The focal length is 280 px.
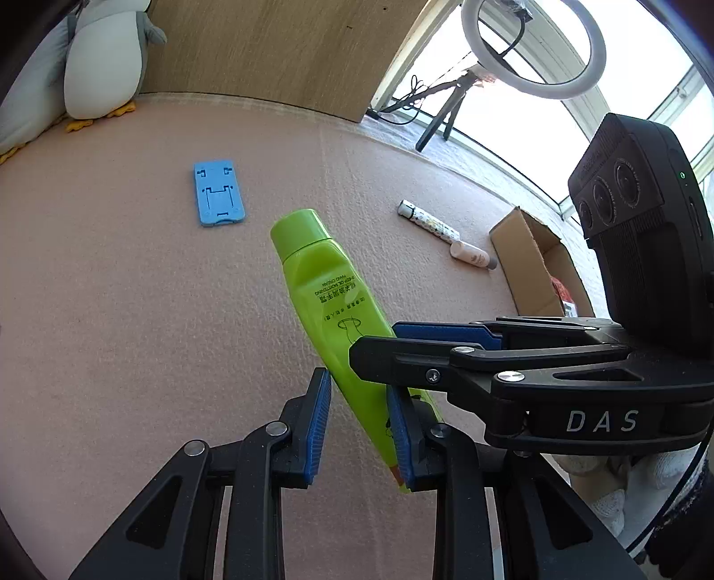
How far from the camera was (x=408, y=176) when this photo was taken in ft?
1.154

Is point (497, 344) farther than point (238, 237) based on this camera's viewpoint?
No

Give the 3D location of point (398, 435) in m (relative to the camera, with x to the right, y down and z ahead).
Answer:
(0.013, 0.042, 0.080)

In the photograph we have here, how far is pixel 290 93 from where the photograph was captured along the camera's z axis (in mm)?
313

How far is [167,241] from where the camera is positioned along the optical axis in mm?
161

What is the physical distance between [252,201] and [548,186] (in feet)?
3.427

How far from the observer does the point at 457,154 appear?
1.740 ft

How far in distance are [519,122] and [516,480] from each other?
854mm

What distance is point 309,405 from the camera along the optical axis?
9.2 cm

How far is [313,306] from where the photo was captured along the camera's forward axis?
0.406 feet

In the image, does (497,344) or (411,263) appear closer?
(497,344)

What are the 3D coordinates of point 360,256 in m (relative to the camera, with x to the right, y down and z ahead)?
(0.001, -0.041, 0.235)

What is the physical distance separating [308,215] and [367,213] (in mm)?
148

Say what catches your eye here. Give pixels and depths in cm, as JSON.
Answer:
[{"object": "pink mat", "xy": [134, 290], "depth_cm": 13.5}]

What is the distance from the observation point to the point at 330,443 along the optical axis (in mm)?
152

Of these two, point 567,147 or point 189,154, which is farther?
point 567,147

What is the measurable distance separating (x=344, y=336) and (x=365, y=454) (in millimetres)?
87

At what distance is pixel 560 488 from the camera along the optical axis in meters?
0.044
